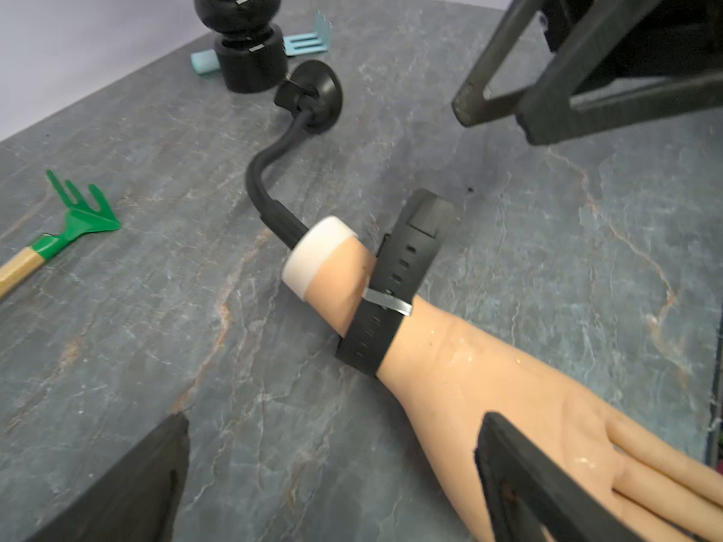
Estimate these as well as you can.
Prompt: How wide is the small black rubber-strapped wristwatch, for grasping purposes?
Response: Roughly 21 mm

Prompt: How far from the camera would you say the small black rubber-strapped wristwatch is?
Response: Roughly 143 mm

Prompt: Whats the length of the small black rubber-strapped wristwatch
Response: Roughly 86 mm

